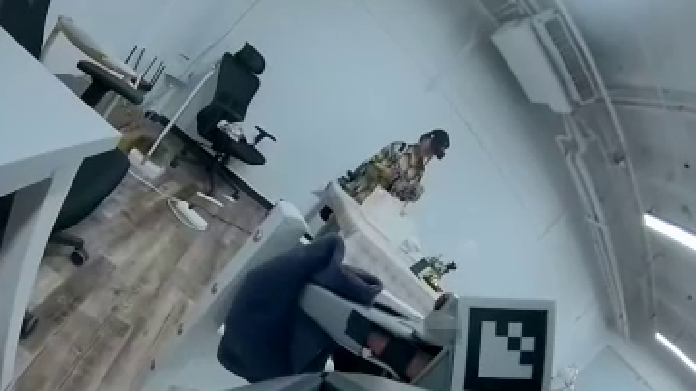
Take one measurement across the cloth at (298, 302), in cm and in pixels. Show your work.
True span: about 15.0 cm
Edge pixels: (243, 376), (344, 243)
Span in the image = sqrt((344 - 243)^2 + (376 - 243)^2) = 167 px
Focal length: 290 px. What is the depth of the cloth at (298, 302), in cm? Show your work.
Distance = focal length * true span / span in the image = 290 * 15.0 / 167 = 26.0 cm
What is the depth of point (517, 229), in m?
3.278
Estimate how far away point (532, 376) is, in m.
0.146
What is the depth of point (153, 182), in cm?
171.0
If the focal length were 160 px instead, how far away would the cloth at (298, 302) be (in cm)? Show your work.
Distance = focal length * true span / span in the image = 160 * 15.0 / 167 = 14.4 cm
